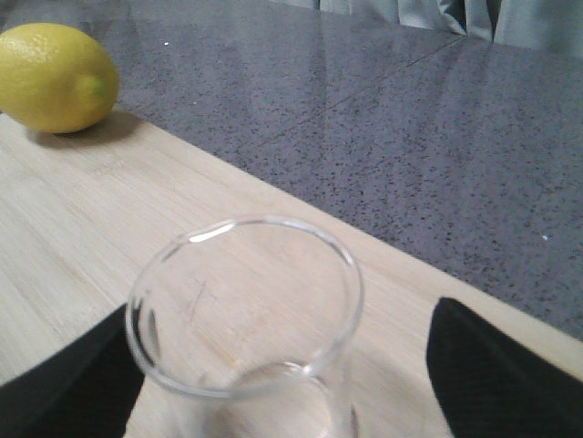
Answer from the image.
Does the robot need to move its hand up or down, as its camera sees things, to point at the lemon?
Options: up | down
up
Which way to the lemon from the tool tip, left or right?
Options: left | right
left
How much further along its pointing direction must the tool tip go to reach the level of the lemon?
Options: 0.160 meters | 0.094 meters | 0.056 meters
0.160 meters
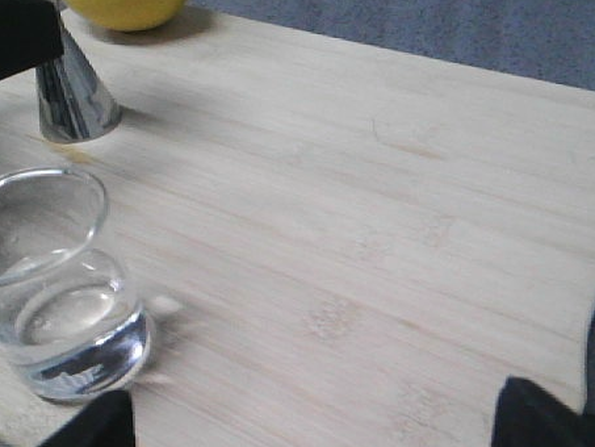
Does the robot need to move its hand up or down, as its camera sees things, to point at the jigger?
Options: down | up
up
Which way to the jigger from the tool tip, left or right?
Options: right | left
left
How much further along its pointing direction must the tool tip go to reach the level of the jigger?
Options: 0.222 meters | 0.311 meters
0.222 meters
